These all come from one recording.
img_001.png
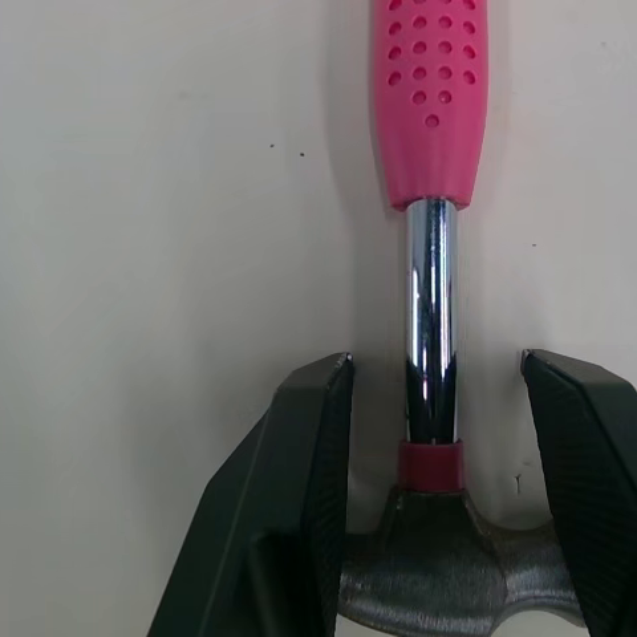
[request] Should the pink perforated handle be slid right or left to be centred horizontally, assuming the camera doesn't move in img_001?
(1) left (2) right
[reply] 1
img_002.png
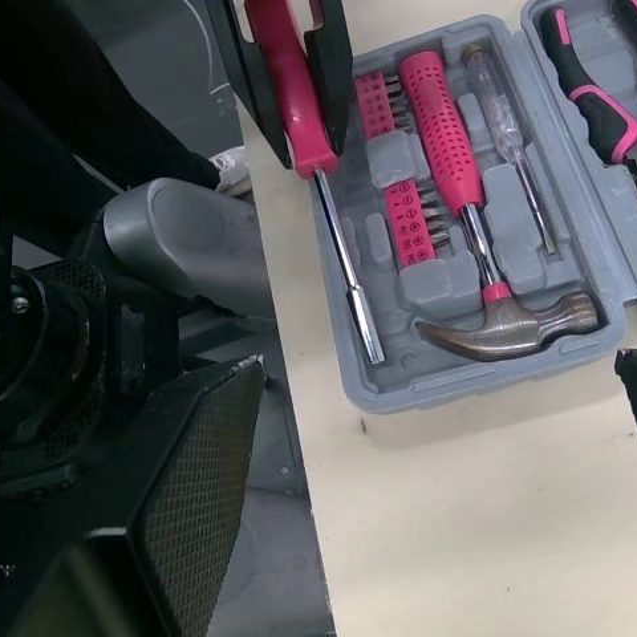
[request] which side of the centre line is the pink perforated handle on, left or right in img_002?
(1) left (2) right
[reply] 2
